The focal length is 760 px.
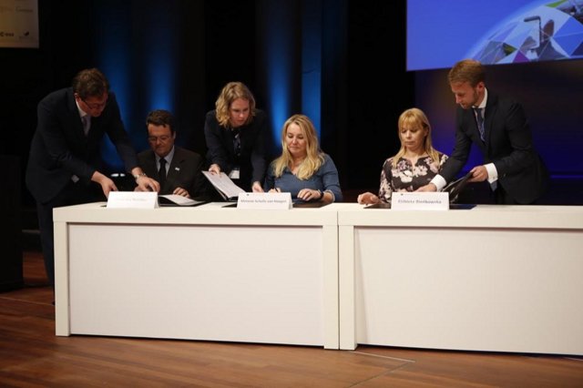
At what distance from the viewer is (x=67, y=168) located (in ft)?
12.4

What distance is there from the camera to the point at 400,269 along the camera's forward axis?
117 inches

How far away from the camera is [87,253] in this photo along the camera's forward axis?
3.30 metres

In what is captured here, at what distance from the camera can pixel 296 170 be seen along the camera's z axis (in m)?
3.72

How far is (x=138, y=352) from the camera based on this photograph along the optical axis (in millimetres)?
3043

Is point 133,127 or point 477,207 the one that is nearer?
point 477,207

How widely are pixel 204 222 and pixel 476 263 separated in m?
1.10

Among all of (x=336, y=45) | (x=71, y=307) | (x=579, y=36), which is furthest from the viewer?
(x=336, y=45)

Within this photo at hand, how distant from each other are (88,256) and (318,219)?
1.04m

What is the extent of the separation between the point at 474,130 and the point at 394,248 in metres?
0.78

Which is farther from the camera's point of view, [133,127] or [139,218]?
[133,127]

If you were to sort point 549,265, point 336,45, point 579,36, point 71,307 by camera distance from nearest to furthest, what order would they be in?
point 549,265 → point 71,307 → point 579,36 → point 336,45

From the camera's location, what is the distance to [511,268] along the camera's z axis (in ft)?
9.41

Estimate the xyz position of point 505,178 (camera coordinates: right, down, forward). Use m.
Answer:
(0.94, -0.07, 3.34)

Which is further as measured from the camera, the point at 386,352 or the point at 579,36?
the point at 579,36

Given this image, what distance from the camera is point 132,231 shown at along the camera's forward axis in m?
3.23

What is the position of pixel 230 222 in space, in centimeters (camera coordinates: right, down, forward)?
(-25, 12, 311)

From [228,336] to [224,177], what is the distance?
0.76 m

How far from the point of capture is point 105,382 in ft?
8.73

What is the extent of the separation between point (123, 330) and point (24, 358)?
438 mm

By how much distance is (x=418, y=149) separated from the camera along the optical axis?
3.80m

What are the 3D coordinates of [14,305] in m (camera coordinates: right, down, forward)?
(-1.50, 0.60, 4.11)

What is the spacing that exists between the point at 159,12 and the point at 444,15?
2468mm
